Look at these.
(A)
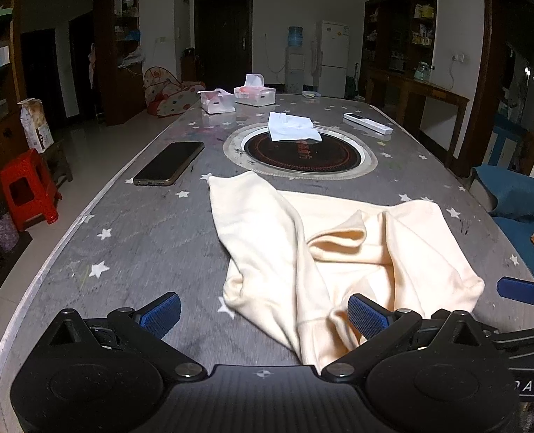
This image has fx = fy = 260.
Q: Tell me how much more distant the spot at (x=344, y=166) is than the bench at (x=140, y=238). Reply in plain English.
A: The spot at (x=344, y=166) is farther by 0.170 meters.
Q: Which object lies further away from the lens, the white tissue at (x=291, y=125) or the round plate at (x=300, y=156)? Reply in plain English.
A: The white tissue is more distant.
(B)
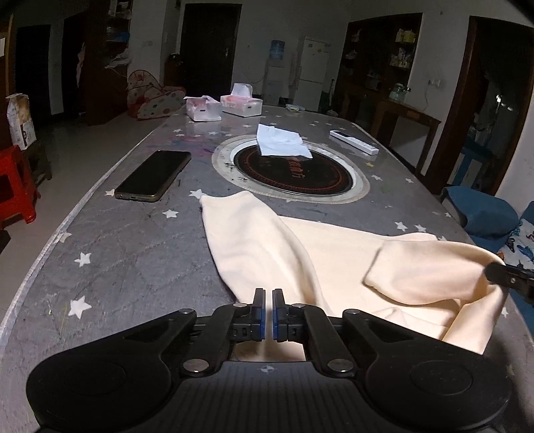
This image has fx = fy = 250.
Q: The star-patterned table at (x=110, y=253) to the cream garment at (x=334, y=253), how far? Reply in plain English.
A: It comes to 0.256 meters.
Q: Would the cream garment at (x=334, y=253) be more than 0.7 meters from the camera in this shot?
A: No.
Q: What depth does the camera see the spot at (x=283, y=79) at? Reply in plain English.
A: Roughly 4.038 meters from the viewpoint.
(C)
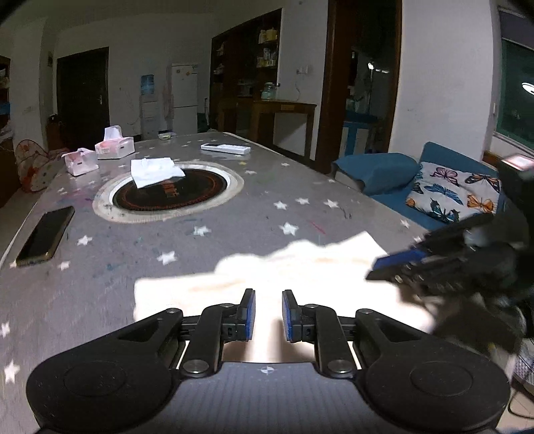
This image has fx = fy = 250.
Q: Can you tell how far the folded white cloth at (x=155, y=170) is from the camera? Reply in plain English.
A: Its depth is about 0.540 meters.
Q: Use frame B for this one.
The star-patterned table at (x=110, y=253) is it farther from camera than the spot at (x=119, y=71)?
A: No.
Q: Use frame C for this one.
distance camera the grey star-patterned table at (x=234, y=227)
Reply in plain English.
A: Close to 0.345 meters.
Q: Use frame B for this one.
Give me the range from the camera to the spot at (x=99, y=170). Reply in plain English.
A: 1.698 meters, roughly.
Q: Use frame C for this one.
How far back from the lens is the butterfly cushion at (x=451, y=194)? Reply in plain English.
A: The depth is 1.167 meters.
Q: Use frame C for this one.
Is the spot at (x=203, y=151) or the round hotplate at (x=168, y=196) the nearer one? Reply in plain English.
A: Pretty sure it's the round hotplate at (x=168, y=196).
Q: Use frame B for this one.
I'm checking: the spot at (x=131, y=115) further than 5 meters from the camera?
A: No.
